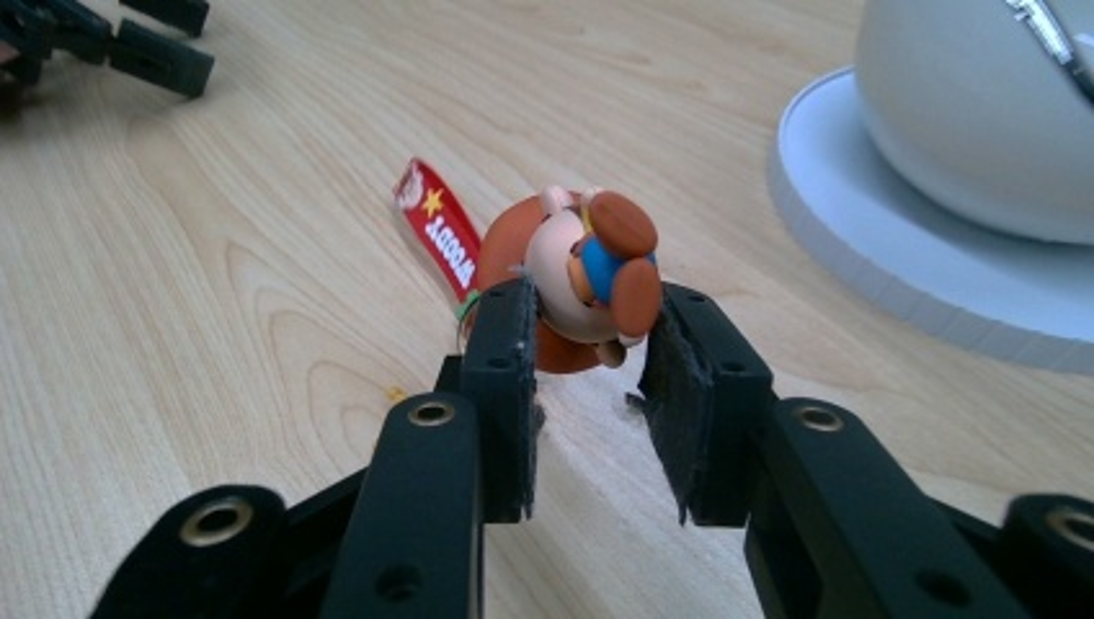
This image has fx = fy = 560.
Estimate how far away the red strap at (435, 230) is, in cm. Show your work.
Real size ≈ 2.0 cm
Opposite edges: (419, 241), (464, 212)
Size in pixels = √((464 - 419)² + (241 - 212)²) = 54 px
Distance from the camera = focal length × real size / size in pixels = 560 × 2.0 / 54 = 20.7 cm
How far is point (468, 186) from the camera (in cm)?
23.7
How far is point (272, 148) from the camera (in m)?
0.26
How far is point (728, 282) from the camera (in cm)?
19.8
